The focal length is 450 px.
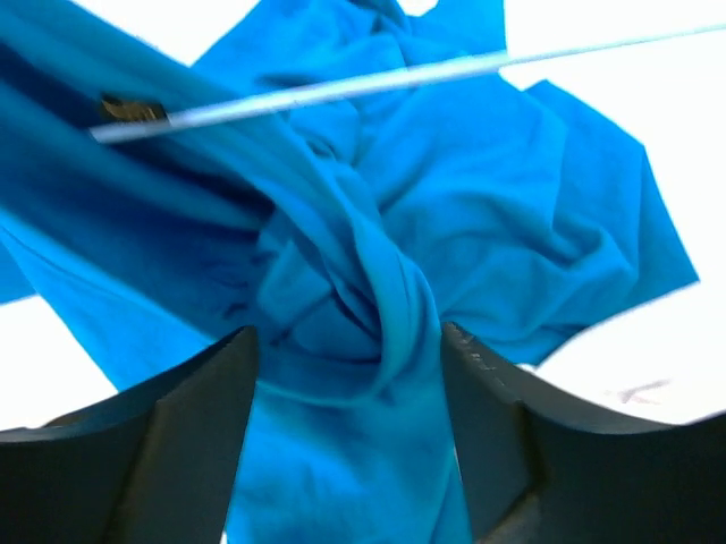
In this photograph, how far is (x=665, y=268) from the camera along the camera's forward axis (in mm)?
197

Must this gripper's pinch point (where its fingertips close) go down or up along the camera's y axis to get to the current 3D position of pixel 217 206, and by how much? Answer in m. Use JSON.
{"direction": "up", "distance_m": 0.046}

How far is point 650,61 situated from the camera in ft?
0.788

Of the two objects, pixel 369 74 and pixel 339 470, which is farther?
pixel 369 74

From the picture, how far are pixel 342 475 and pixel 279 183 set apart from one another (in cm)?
13.2

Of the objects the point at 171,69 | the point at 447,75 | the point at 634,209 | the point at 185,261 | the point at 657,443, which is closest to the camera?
the point at 657,443

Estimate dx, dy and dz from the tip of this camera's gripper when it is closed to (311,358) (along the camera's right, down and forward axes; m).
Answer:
(-0.018, 0.017, 0.048)

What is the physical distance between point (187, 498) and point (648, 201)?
22.0cm

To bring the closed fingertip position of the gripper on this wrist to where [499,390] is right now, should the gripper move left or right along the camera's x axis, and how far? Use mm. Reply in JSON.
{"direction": "right", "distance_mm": 32}

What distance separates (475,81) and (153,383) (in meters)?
0.211

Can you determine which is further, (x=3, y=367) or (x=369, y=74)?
(x=3, y=367)

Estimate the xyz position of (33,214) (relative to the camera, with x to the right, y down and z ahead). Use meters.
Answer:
(-0.095, -0.017, 0.127)

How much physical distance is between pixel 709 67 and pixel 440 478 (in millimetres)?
247

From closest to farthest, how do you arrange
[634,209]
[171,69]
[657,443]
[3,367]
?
1. [657,443]
2. [171,69]
3. [634,209]
4. [3,367]

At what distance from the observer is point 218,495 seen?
4.20 inches

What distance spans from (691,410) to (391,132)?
0.179 metres

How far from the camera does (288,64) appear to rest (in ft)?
0.840

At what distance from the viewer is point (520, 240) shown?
193 mm

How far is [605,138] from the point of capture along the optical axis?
217mm

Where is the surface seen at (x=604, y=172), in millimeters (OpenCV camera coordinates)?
(113, -48, 210)

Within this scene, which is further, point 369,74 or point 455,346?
point 369,74

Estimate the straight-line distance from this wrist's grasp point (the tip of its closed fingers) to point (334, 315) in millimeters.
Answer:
43

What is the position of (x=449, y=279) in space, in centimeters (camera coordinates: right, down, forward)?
(3.7, 0.2, 19.5)

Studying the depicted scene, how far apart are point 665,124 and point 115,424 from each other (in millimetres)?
269

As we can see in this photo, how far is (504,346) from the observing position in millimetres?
199

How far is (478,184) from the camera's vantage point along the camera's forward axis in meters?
0.198

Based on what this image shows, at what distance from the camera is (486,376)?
0.095m
